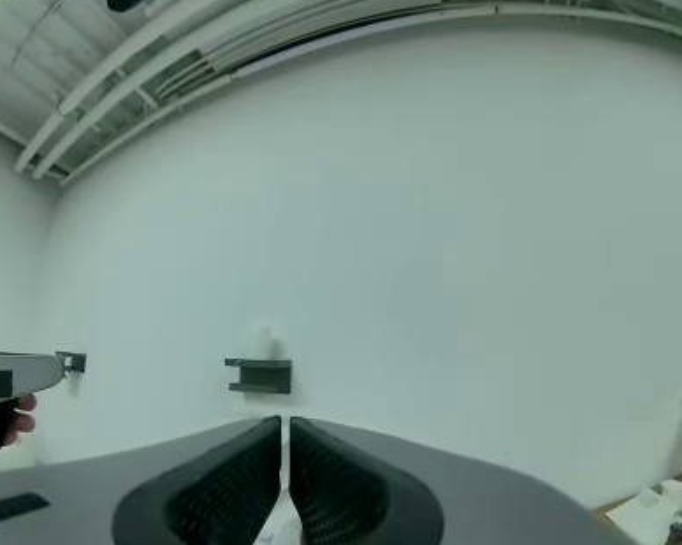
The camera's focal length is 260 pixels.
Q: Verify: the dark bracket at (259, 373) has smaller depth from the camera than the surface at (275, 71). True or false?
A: True
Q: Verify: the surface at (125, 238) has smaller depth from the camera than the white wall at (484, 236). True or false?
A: False
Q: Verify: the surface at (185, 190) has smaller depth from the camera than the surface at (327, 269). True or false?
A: False
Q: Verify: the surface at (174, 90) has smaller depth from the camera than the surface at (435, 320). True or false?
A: False
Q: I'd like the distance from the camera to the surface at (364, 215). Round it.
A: 31 inches
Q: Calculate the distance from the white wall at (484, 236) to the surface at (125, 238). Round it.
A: 59 inches
